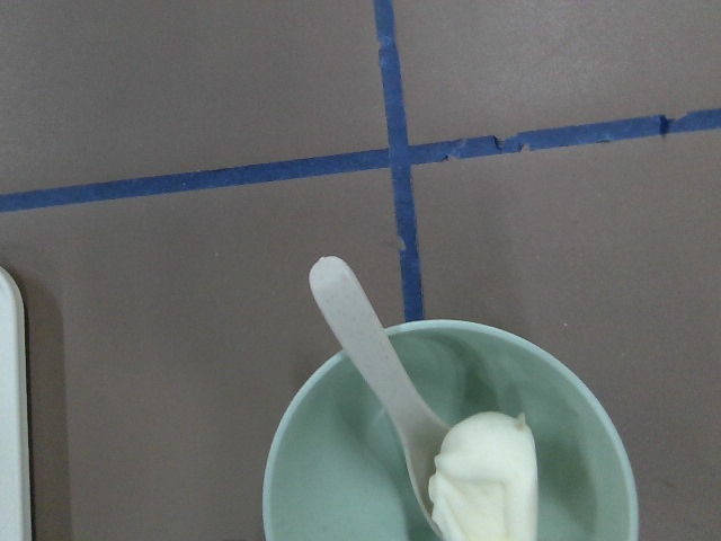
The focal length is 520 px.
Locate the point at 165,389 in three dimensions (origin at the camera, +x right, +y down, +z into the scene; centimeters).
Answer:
(-10.0, 6.2, 26.6)

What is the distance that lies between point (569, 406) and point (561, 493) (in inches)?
1.74

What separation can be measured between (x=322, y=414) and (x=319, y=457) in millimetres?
20

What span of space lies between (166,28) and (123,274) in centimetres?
13.5

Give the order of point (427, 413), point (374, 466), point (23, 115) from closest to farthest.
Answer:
point (427, 413), point (374, 466), point (23, 115)

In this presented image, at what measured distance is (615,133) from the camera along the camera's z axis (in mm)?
250

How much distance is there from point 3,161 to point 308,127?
173mm

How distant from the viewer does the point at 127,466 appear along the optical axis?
0.27 metres

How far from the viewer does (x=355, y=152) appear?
0.868ft

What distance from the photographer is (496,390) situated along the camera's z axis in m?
0.23

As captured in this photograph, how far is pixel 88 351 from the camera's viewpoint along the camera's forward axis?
0.893 ft

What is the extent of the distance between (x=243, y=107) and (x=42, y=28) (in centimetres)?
13.1

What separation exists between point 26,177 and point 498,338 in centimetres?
26.4

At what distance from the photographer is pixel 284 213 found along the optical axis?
10.48 inches

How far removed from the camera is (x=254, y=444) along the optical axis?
0.847 ft

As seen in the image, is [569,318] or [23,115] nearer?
[569,318]

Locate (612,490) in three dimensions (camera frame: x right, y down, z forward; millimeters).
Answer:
(93, 83, 193)

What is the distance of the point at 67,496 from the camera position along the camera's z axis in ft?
0.88

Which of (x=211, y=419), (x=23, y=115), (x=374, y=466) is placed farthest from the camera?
(x=23, y=115)

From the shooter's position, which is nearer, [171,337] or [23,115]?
[171,337]

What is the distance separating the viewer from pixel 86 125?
0.28 m

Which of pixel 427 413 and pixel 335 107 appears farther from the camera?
pixel 335 107

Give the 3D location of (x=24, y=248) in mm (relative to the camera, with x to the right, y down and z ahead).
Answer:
(-183, -11, 282)
